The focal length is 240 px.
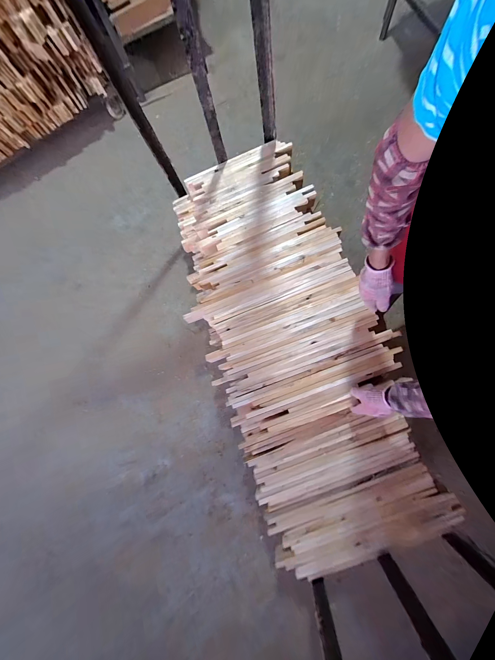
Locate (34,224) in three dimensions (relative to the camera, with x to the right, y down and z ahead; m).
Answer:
(-1.162, -0.577, 1.322)

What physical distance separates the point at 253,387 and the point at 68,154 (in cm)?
187.0

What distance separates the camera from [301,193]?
86.8cm

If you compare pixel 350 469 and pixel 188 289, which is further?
pixel 188 289

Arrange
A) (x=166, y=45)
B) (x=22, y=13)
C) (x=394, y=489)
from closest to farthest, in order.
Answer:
1. (x=394, y=489)
2. (x=22, y=13)
3. (x=166, y=45)

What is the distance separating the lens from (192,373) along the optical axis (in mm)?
1123

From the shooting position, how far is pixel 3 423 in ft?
3.866

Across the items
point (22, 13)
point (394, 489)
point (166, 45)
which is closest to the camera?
point (394, 489)

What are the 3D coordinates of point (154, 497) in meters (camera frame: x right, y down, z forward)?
(-0.396, 0.716, 1.037)

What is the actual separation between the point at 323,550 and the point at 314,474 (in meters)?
0.200

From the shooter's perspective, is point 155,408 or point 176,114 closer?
point 155,408

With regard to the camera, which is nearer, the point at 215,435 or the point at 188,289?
the point at 215,435

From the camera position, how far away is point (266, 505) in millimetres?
760

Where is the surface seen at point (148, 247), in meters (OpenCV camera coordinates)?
(-0.531, -0.444, 1.297)

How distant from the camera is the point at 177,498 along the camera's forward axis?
3.376 feet

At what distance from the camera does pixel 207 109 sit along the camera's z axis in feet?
2.530

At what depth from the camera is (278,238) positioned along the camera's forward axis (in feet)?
2.815

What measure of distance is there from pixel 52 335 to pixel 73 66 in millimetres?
1309

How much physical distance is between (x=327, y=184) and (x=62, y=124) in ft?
4.672

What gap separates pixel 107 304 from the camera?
1.226m

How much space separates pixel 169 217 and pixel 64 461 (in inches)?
52.40

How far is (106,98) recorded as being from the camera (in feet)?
4.362

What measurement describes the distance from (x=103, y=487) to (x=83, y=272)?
1.035m
